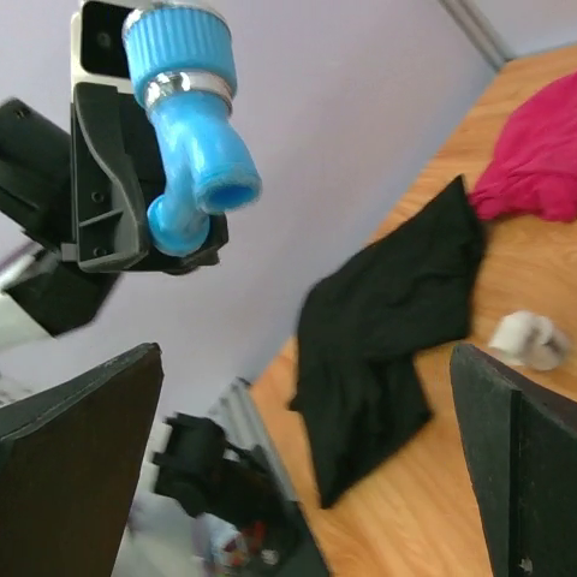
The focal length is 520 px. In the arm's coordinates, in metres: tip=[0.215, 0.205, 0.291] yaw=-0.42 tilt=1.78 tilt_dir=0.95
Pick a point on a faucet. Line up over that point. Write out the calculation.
Faucet: pixel (186, 126)
Spot straight below the gripper: right of the picture
Error right in the picture ≈ 0.006 m (as if seen from straight overhead; perspective puts the point's pixel left of the landing spot)
Error up in the picture ≈ 0.050 m
Picture right, in the arm's axes = (cos(yaw), sin(yaw)) = (cos(-0.42), sin(-0.42)) = (0.913, -0.408)
Picture up, in the arm's axes = (-sin(yaw), cos(yaw)) = (0.408, 0.913)
Move = error right × picture right + error up × picture up = 0.006 × (0.913, -0.408) + 0.050 × (0.408, 0.913) = (0.026, 0.043) m
New position = tip + move = (0.215, 0.205) + (0.026, 0.043) = (0.241, 0.248) m
Distance to move = √(0.026² + 0.043²) = 0.050 m
Lined up before moving (within 0.02 m)? 0.050 ≥ 0.02, so no
